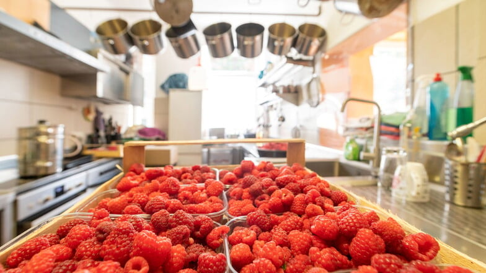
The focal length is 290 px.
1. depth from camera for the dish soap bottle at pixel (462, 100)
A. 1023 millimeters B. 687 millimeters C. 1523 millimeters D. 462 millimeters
A
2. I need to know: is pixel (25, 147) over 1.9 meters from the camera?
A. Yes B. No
B
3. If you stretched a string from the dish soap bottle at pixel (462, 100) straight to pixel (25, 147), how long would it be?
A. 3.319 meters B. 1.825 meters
B
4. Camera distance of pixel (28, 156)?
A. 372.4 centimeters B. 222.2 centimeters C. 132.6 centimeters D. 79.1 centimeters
C
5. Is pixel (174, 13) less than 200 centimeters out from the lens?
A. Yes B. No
A
